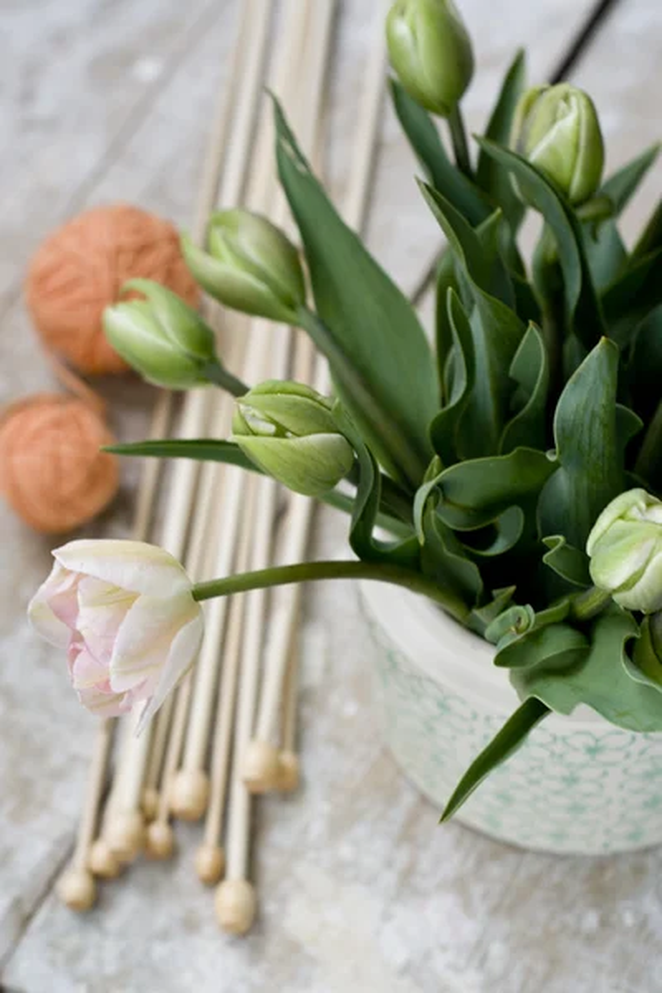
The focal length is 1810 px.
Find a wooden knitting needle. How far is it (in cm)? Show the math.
Location: (298, 507)
Endpoints: (259, 785), (378, 50)
Size in the image = sqrt((378 - 259)**2 + (785 - 50)**2) = 745 px
Actual size ~ 31.3 cm
Distance = focal length * actual size / size in the image = 1810 * 31.3 / 745 = 76.0 cm
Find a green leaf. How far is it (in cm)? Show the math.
Location: (364, 318)
Endpoints: (275, 103), (421, 477)
Size in the image = sqrt((421 - 275)**2 + (477 - 103)**2) = 401 px
Actual size ~ 13.2 cm
Distance = focal length * actual size / size in the image = 1810 * 13.2 / 401 = 59.6 cm
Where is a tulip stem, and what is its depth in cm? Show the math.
Location: (331, 571)
Endpoints: (196, 585), (464, 604)
Size in the image = sqrt((464 - 196)**2 + (604 - 585)**2) = 269 px
Actual size ~ 7.7 cm
Distance = focal length * actual size / size in the image = 1810 * 7.7 / 269 = 51.8 cm
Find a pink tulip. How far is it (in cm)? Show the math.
Location: (119, 623)
Endpoints: (80, 542), (159, 705)
Size in the image = sqrt((159 - 80)**2 + (705 - 542)**2) = 181 px
Actual size ~ 4.8 cm
Distance = focal length * actual size / size in the image = 1810 * 4.8 / 181 = 48.0 cm
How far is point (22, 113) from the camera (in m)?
0.988
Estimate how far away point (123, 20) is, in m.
1.029
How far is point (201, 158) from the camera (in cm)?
95.1
